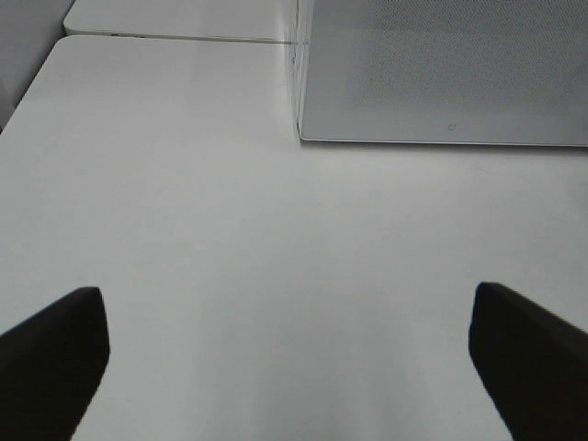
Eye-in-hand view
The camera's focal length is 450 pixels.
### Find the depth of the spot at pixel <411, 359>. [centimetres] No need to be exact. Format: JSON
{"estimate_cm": 36}

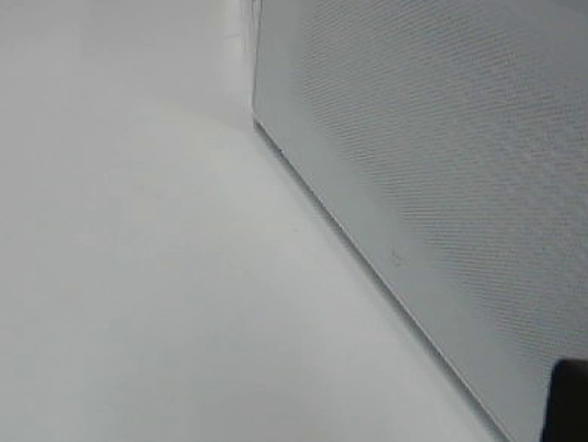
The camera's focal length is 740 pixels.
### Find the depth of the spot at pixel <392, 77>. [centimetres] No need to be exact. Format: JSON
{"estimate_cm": 38}

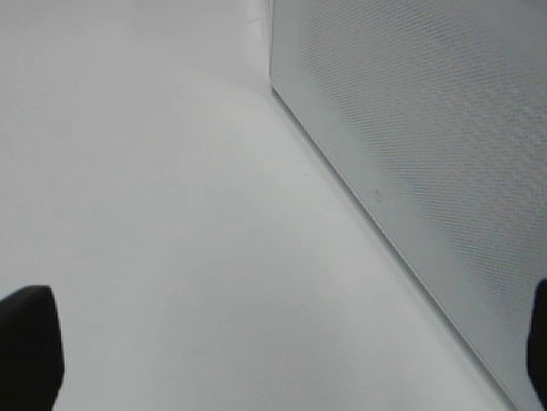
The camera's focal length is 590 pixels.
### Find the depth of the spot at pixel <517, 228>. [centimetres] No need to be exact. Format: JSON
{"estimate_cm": 30}

